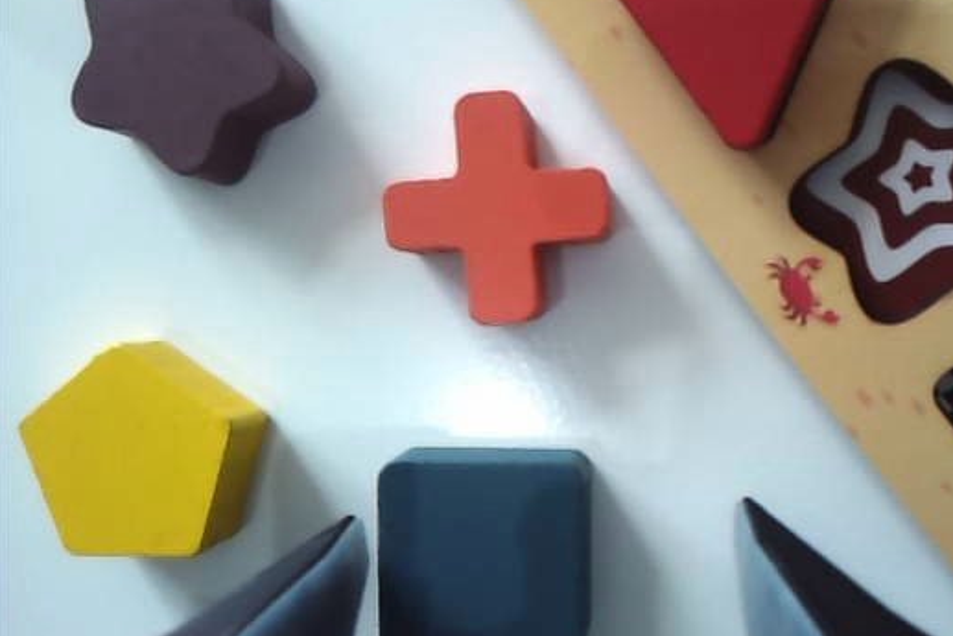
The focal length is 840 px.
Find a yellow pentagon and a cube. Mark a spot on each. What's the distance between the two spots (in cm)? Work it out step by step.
Yellow pentagon: pixel (142, 447), depth ≈ 14.3 cm
Cube: pixel (485, 557), depth ≈ 14.0 cm
Offset in the image plane ≈ 6.1 cm
Depth offset = 14.3 - 14.0 = 0.3 cm
Distance = sqrt(offset in the image plane^2 + depth offset^2) = sqrt(6.1^2 + 0.3^2) = 6.1 cm
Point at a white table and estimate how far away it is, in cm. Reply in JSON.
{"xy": [605, 406], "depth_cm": 14.9}
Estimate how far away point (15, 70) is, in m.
0.151
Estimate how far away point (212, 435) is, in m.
0.142
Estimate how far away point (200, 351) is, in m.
0.155
